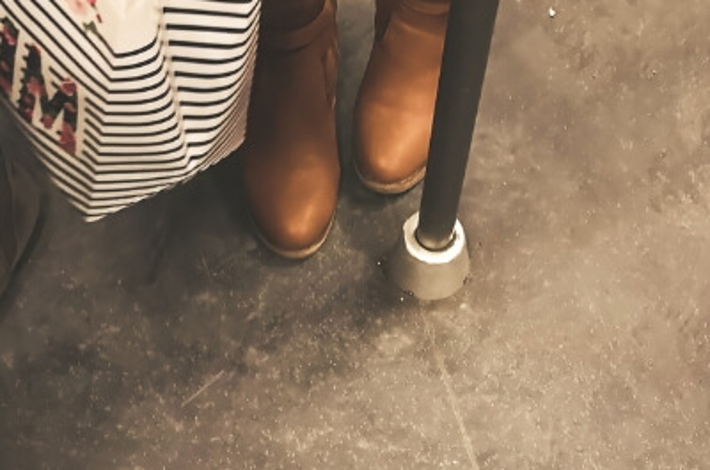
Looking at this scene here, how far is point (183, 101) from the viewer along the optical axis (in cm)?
75

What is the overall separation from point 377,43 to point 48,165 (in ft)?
1.19

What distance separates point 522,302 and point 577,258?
0.07m

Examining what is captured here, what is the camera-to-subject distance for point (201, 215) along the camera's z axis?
108cm

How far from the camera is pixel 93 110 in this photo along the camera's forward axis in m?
0.73

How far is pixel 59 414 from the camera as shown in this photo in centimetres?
99

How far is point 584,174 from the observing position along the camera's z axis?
1.10 metres

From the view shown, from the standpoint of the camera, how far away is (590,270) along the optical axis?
3.43 ft

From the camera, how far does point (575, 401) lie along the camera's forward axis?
98cm

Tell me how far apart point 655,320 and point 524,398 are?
5.9 inches

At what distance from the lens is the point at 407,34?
101 cm

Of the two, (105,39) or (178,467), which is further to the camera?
(178,467)

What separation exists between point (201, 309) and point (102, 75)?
0.38m

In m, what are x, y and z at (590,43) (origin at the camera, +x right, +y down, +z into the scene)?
(0.25, -0.20, 1.17)

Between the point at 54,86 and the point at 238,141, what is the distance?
0.64 ft

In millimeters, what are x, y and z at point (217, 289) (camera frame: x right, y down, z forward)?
(-125, 51, 1042)

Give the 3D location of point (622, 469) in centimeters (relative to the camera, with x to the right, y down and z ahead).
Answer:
(23, 20, 95)

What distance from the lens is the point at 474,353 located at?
3.30ft

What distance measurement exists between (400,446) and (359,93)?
35cm
